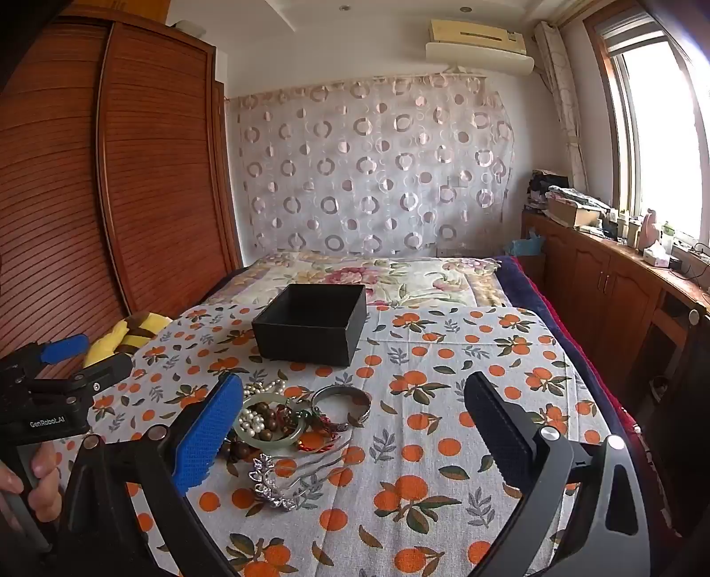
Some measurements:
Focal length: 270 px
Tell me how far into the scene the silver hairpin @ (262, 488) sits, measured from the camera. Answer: 17.3 cm.
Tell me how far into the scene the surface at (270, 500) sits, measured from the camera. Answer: 16.8 cm.
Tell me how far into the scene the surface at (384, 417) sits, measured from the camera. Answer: 25.6 cm.
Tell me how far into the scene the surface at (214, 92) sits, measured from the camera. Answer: 102.9 cm.
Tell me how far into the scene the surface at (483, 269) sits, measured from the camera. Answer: 130.7 cm.
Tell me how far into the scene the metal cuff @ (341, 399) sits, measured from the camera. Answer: 28.4 cm.
